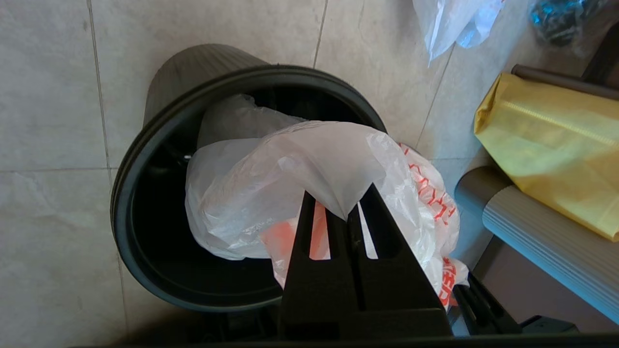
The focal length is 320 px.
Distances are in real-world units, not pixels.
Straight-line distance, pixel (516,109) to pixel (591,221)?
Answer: Around 10.6 inches
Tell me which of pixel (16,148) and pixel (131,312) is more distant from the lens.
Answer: Pixel (131,312)
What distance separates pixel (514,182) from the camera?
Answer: Around 32.0 inches
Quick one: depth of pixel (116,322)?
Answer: Around 24.3 inches
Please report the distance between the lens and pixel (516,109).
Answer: Around 26.9 inches
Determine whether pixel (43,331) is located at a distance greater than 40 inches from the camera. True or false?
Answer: False
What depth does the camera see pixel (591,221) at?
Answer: Around 24.9 inches
